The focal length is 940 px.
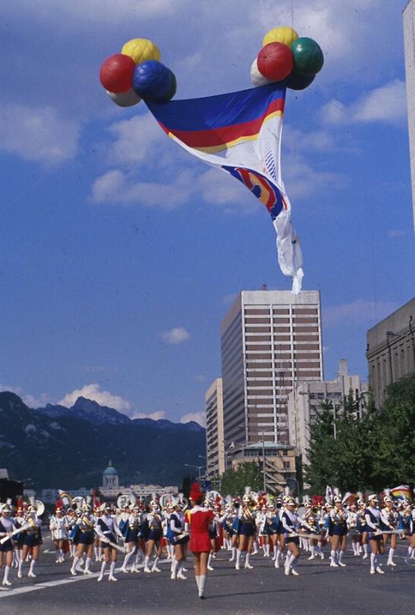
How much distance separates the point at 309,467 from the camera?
7512 cm

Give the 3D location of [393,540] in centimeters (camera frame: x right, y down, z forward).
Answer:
(553, 693, 2794)

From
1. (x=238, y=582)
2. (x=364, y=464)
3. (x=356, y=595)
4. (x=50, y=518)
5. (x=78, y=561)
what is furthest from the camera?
(x=364, y=464)

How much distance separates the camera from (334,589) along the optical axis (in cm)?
1961

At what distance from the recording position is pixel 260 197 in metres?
19.7

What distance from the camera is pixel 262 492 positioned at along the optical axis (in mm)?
37594

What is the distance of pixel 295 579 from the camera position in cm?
2267

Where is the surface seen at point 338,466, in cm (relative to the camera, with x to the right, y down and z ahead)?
(816, 992, 5853)

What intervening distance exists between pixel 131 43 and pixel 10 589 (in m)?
12.2

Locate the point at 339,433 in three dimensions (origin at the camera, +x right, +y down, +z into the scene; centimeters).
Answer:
(859, 822, 6125)

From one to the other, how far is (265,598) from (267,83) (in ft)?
34.6

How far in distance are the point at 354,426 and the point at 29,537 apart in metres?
36.6

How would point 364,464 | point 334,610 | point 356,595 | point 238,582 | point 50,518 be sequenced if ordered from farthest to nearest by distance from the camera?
point 364,464 → point 50,518 → point 238,582 → point 356,595 → point 334,610

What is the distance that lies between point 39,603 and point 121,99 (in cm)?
1024

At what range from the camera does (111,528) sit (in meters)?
24.1

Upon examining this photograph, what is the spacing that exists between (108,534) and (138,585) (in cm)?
256

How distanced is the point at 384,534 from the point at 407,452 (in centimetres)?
2437

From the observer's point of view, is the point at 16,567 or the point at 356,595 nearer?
the point at 356,595

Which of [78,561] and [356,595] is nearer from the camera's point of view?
[356,595]

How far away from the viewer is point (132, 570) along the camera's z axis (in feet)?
87.5

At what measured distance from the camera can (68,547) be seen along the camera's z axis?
3572 cm

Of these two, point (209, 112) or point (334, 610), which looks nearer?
point (334, 610)

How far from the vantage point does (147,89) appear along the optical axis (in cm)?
1920
